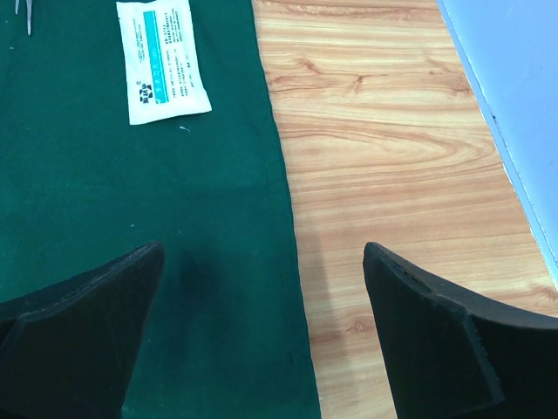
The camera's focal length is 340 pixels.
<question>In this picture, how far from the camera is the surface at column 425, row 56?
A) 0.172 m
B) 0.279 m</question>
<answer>B) 0.279 m</answer>
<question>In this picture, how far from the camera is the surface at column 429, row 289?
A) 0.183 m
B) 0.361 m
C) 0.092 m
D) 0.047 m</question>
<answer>C) 0.092 m</answer>
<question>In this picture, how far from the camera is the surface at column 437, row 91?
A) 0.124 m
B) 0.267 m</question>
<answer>B) 0.267 m</answer>
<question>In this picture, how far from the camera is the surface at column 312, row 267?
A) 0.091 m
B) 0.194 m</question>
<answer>B) 0.194 m</answer>
